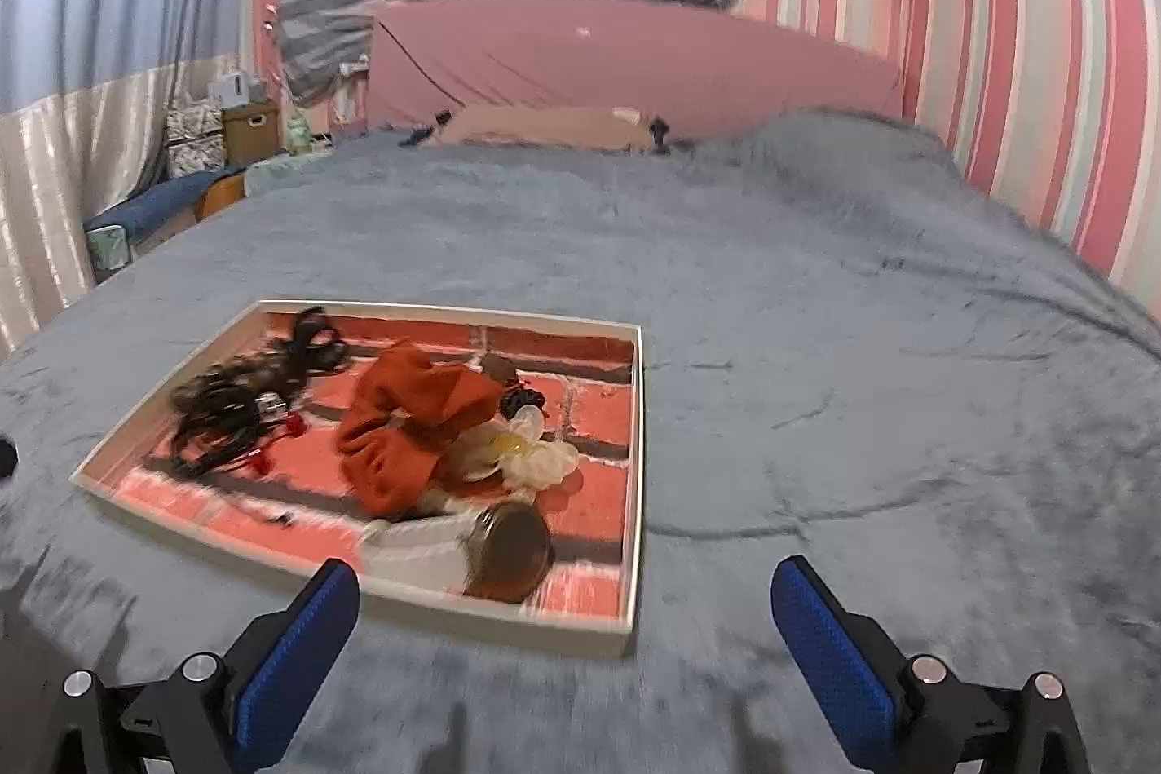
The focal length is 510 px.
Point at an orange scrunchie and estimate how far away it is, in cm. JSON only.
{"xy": [390, 464], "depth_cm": 22.4}
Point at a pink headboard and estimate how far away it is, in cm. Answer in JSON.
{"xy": [707, 70], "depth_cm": 135.5}
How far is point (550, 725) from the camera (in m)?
0.170
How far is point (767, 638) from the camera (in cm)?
20.1
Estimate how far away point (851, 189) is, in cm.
77.2
